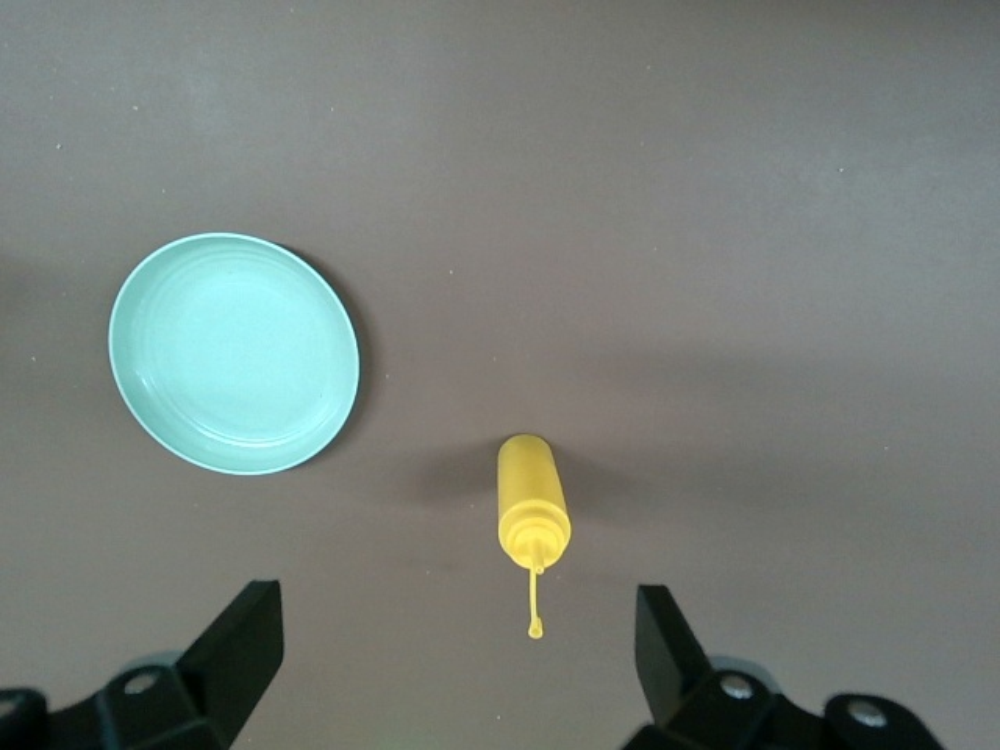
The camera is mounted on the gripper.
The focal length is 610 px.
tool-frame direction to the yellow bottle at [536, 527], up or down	down
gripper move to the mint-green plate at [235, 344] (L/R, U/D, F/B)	left by 20.8 cm, up by 4.8 cm, forward by 34.3 cm
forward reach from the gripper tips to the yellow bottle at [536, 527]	21.1 cm
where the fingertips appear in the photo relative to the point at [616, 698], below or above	above
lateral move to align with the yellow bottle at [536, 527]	right by 3.3 cm
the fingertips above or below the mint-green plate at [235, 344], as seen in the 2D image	below
